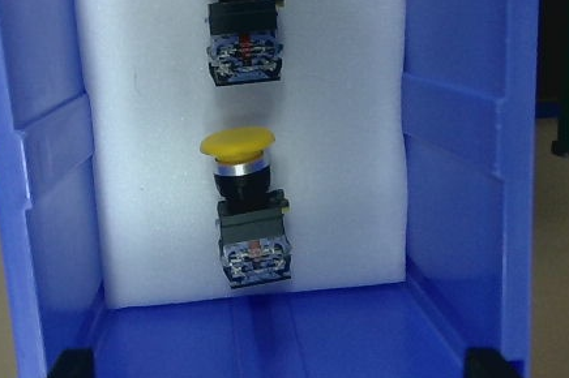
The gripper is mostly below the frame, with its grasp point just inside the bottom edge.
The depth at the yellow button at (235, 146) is 30 centimetres.
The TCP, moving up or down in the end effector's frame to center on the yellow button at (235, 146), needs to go 4 centimetres up.
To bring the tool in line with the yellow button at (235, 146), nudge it left.
